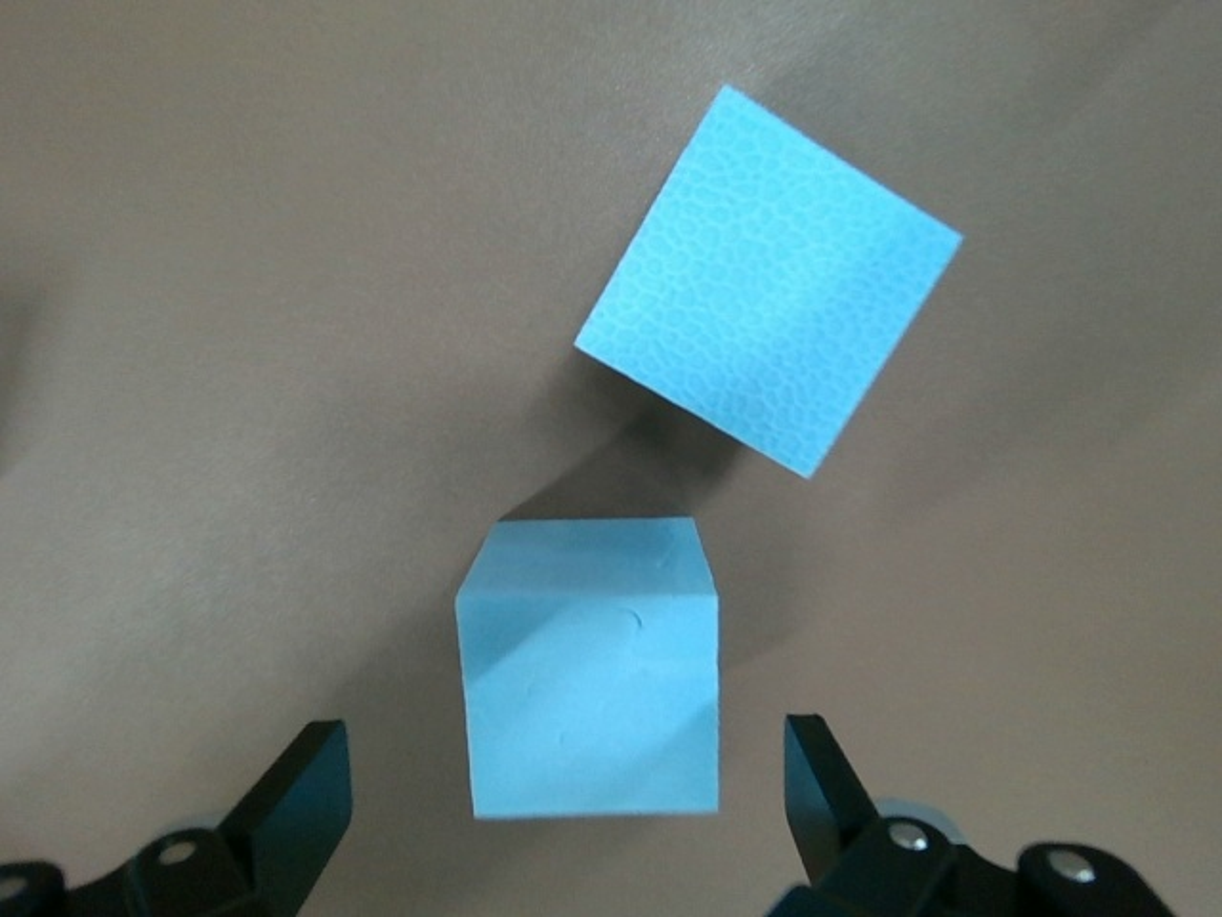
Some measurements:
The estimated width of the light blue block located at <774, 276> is 0.059 metres.
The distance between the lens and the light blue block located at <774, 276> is 0.154 metres.
